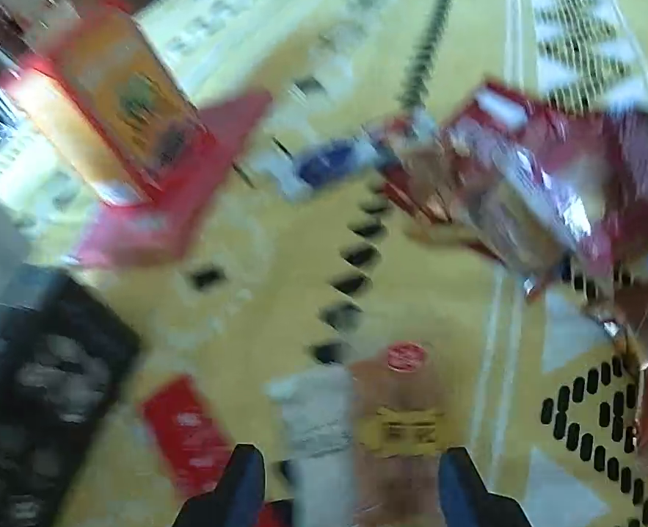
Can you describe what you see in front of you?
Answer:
Your gripper is over a patterned cloth scattered with packets and wrappers, along with an upright carton and a dark object at the left edge.
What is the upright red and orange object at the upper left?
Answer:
A cardboard box, likely packaged food.
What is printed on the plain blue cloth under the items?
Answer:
The cloth is yellow, with black and white patterns.
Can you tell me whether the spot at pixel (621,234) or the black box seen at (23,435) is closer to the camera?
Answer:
spot at pixel (621,234)
